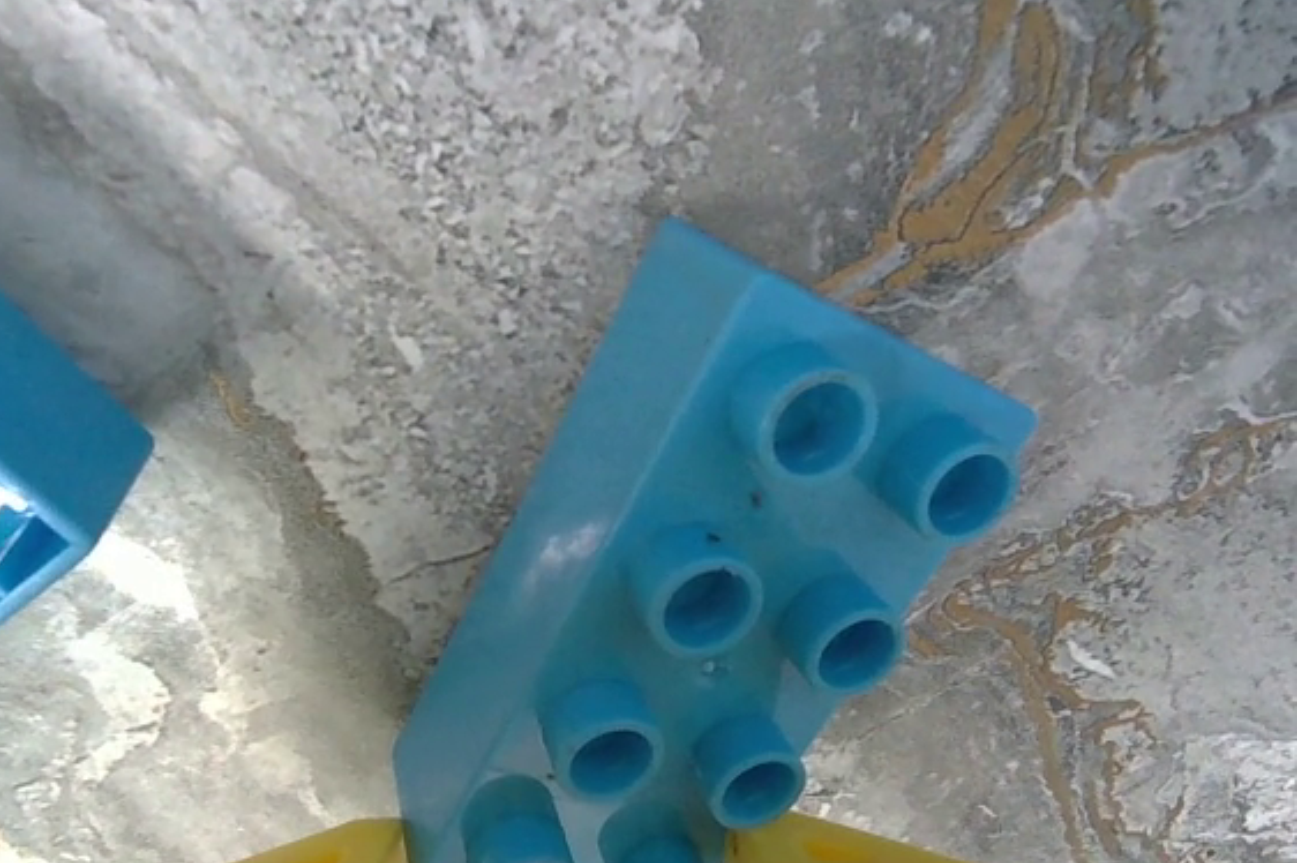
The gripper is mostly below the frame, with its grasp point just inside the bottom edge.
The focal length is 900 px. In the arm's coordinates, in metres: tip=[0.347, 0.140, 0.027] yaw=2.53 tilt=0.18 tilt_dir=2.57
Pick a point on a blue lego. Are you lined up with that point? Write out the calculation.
Blue lego: pixel (767, 469)
Spot straight below the gripper: (571, 852)
Error right in the picture ≈ 0.011 m
Error up in the picture ≈ 0.047 m
Picture right, in the arm's axes = (cos(yaw), sin(yaw)) = (cos(2.53), sin(2.53)) = (-0.819, 0.574)
Picture up, in the arm's axes = (-sin(yaw), cos(yaw)) = (-0.574, -0.819)
Move = error right × picture right + error up × picture up = 0.011 × (-0.819, 0.574) + 0.047 × (-0.574, -0.819) = (-0.036, -0.032) m
New position = tip + move = (0.347, 0.140) + (-0.036, -0.032) = (0.311, 0.108) m
Distance to move = √((-0.036)² + (-0.032)²) = 0.048 m
Lined up (within 0.02 m)? 0.048 ≥ 0.02, so no
